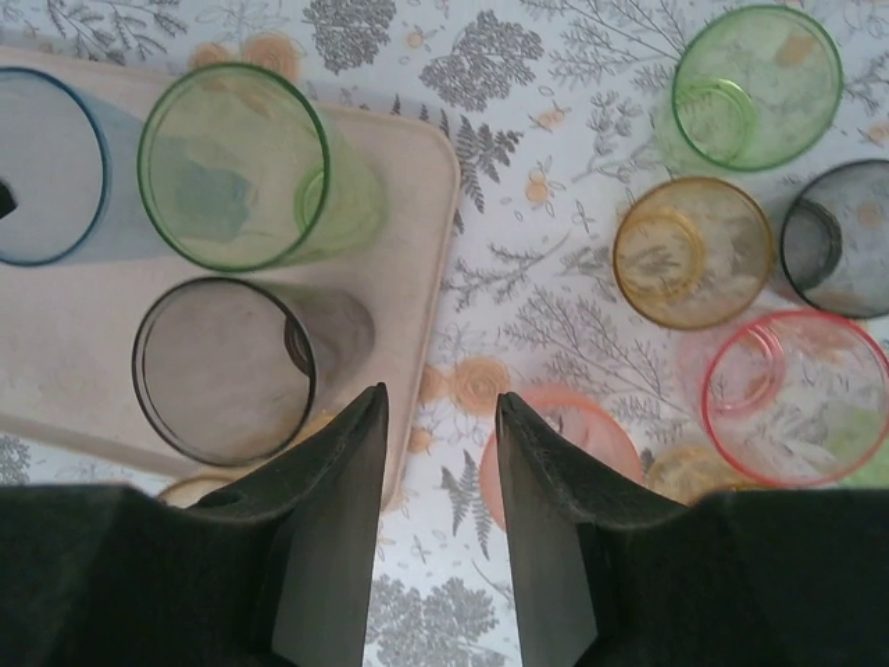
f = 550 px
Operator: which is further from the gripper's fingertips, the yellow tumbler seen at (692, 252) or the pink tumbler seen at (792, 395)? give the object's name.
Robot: pink tumbler
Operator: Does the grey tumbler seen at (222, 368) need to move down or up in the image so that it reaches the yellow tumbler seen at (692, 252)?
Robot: up
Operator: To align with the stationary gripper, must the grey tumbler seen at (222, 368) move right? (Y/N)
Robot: Y
